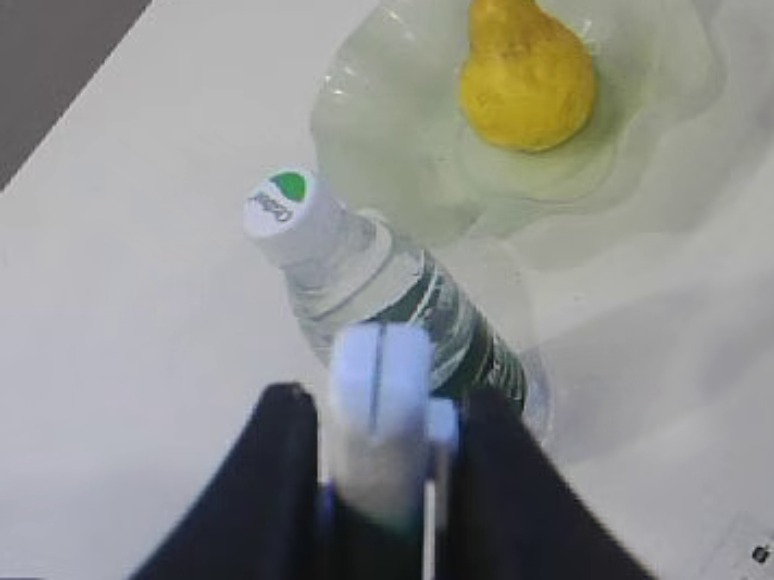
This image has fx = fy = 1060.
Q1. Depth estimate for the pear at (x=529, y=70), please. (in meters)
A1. Seen from the camera, the pear at (x=529, y=70) lies at a depth of 0.524 m.

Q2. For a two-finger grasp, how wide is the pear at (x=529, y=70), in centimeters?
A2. Width-wise, the pear at (x=529, y=70) comes in at 7.5 cm.

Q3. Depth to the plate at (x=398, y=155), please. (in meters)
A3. From the viewpoint of this photo, the plate at (x=398, y=155) is 0.599 m away.

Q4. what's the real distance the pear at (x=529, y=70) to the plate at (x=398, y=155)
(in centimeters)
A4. From the pear at (x=529, y=70) to the plate at (x=398, y=155) it is 10.6 cm.

